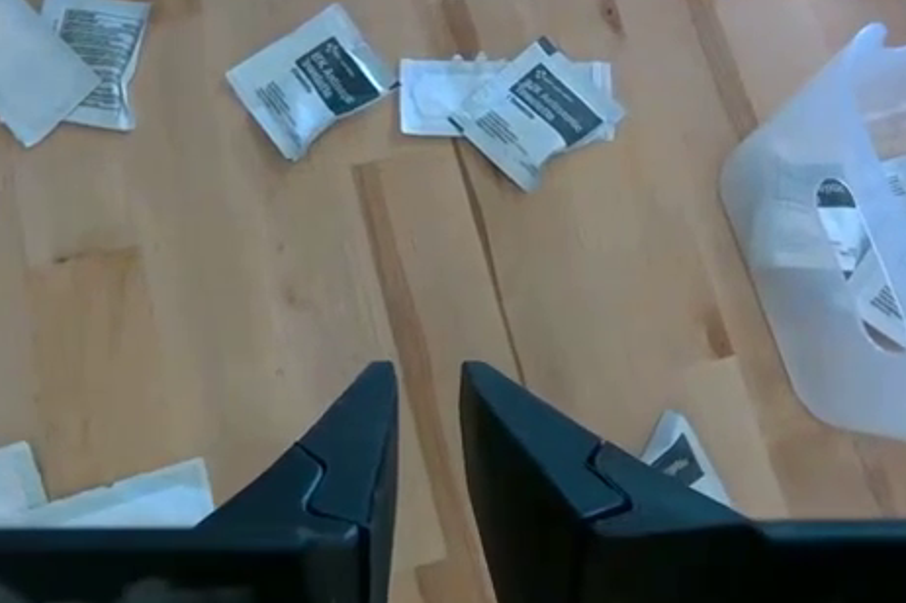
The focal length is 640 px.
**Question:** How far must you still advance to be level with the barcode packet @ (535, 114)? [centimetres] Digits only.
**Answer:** 17.3

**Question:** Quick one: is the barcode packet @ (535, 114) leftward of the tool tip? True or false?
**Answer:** false

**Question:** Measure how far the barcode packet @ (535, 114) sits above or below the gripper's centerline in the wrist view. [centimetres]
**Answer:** 3.0 up

